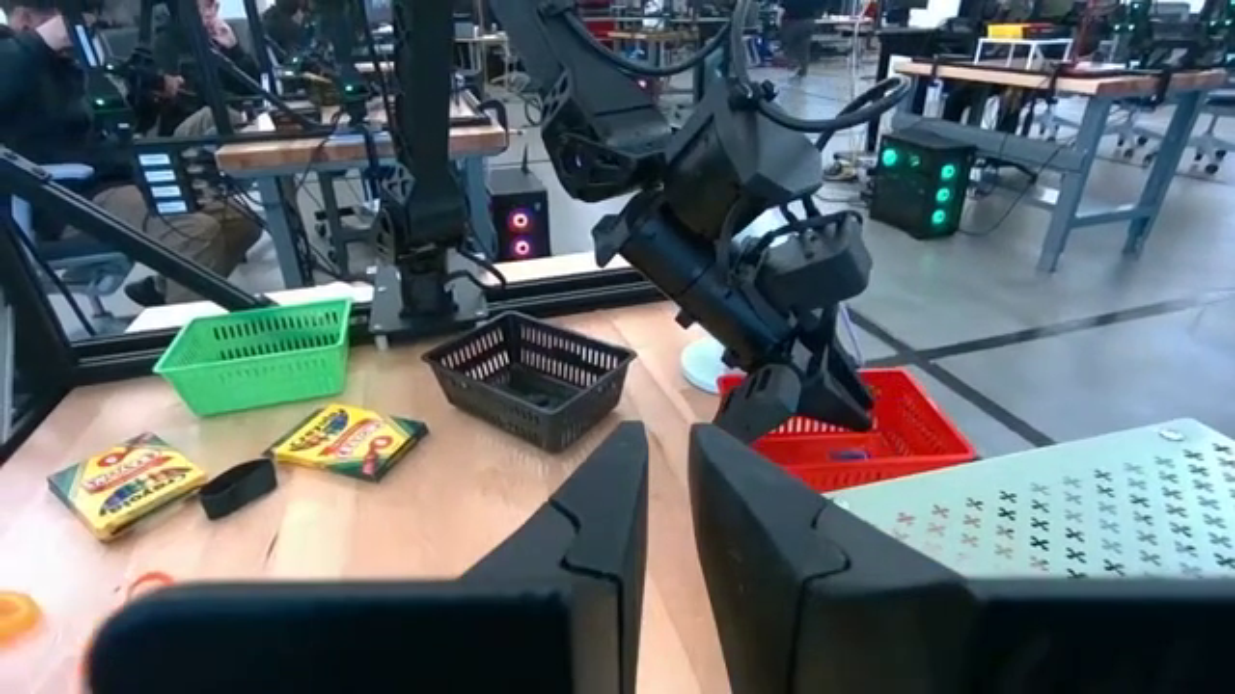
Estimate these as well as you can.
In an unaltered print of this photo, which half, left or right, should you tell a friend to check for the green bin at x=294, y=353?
left

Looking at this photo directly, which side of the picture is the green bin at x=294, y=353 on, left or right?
left

